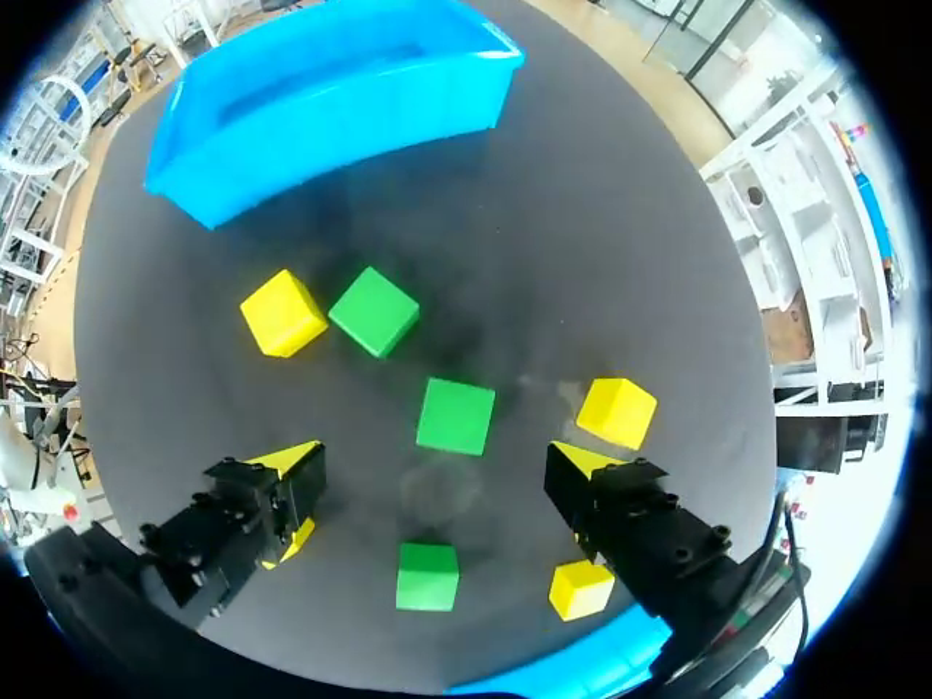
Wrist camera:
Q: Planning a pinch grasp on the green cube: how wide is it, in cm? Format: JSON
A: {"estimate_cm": 2.9}
